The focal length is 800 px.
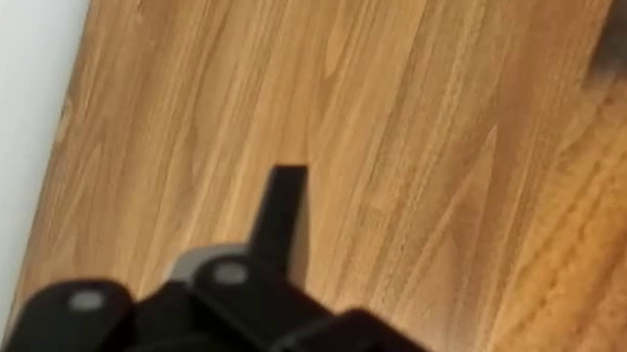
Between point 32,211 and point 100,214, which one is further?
point 32,211

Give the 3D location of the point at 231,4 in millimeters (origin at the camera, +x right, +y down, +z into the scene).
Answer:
(-62, -130, 605)

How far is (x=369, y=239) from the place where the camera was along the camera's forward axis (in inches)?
19.45

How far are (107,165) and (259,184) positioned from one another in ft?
0.69

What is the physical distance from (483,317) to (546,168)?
88 mm

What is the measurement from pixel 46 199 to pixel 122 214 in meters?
0.14

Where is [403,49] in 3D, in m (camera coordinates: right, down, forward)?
(0.055, -0.077, 0.480)

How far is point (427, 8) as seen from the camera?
46.7 cm

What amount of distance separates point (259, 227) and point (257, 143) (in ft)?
1.46

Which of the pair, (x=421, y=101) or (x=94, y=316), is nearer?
(x=94, y=316)

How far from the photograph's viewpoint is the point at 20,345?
0.10 meters

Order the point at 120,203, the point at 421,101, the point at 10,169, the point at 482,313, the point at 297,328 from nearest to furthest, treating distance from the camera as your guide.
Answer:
the point at 297,328 < the point at 482,313 < the point at 421,101 < the point at 120,203 < the point at 10,169

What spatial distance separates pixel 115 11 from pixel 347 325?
682 mm

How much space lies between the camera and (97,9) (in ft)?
2.47

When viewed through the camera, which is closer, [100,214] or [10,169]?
[100,214]

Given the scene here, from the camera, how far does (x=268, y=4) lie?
0.57 meters

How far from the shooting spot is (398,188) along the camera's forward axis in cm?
47.9

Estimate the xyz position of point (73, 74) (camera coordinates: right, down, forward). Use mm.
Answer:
(-228, -98, 780)

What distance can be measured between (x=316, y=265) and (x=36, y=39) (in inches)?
15.22

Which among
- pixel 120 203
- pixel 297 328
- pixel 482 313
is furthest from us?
pixel 120 203

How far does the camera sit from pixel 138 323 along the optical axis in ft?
0.38

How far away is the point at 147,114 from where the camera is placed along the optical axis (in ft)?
2.24

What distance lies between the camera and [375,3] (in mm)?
498
